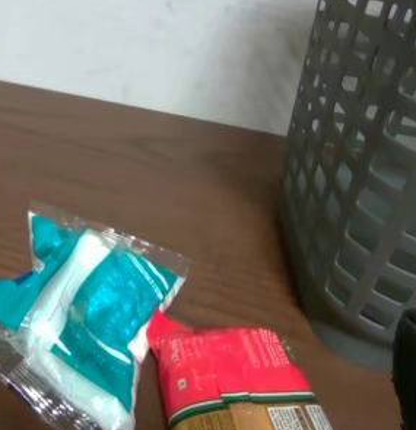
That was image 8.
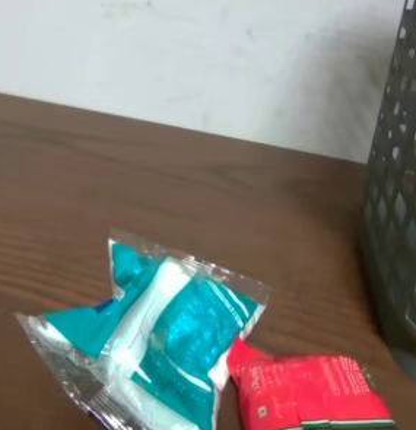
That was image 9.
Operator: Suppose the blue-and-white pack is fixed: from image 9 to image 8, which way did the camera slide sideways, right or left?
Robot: right
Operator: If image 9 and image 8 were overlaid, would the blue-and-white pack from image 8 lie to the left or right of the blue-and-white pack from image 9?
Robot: left
